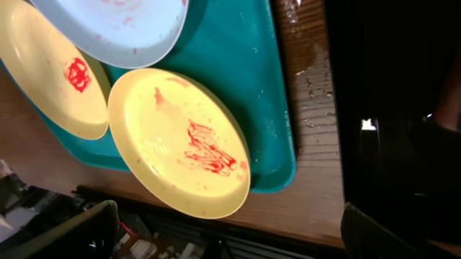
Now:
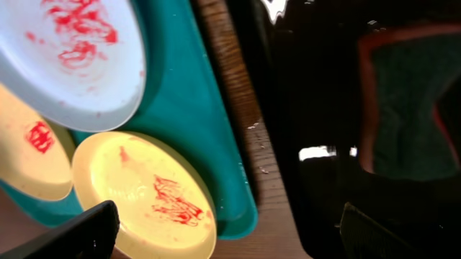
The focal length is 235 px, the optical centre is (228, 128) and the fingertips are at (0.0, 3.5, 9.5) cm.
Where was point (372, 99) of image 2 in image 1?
out of view
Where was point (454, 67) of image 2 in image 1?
out of view
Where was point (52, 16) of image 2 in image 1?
out of view
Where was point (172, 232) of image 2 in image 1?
[202, 180]
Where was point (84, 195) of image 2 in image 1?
[119, 136]
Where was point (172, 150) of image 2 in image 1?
[211, 94]
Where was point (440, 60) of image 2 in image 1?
out of view
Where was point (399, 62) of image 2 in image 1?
out of view
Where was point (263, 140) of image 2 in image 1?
[314, 88]
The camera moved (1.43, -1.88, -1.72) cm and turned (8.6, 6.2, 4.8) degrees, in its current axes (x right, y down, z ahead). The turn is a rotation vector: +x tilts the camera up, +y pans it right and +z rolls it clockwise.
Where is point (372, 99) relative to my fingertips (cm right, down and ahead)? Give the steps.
Same point in image 1: out of view, so can't triangulate
Estimated depth ~ 15.7 cm
Right of the camera ~ 9.8 cm
Down from the camera ~ -2.0 cm
Offset = (right, down, depth) - fingertips = (9.8, -2.0, 15.7) - (0.0, 3.5, 9.5) = (9.8, -5.5, 6.2) cm
Between the fingers? no
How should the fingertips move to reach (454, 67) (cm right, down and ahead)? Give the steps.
Same point in image 1: out of view, so can't triangulate
Estimated depth ~ 13.6 cm
Right of the camera ~ 13.3 cm
Down from the camera ~ -3.6 cm
Offset = (right, down, depth) - fingertips = (13.3, -3.6, 13.6) - (0.0, 3.5, 9.5) = (13.3, -7.1, 4.1) cm
Between the fingers? no
